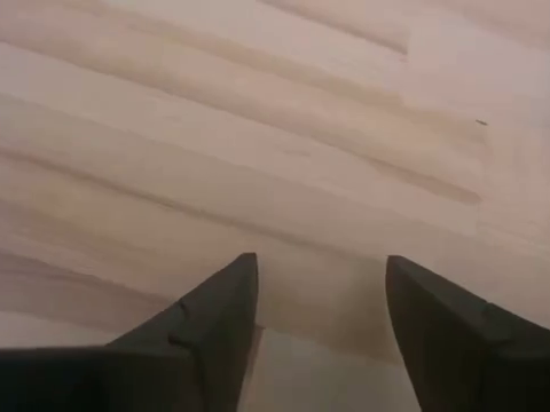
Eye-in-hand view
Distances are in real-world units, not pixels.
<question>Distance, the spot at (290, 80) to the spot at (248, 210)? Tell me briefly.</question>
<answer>Straight line: 5.1 cm.</answer>
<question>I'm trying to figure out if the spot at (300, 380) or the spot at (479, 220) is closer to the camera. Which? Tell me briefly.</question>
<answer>Pretty sure it's the spot at (300, 380).</answer>
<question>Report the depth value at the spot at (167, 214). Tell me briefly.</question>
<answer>11.4 cm or so.</answer>
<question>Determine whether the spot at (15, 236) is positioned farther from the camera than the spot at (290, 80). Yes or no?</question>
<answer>No.</answer>
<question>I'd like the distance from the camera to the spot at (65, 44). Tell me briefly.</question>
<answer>Estimated at 12.7 cm.</answer>
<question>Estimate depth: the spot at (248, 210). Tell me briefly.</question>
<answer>The spot at (248, 210) sits about 11.8 cm away.</answer>
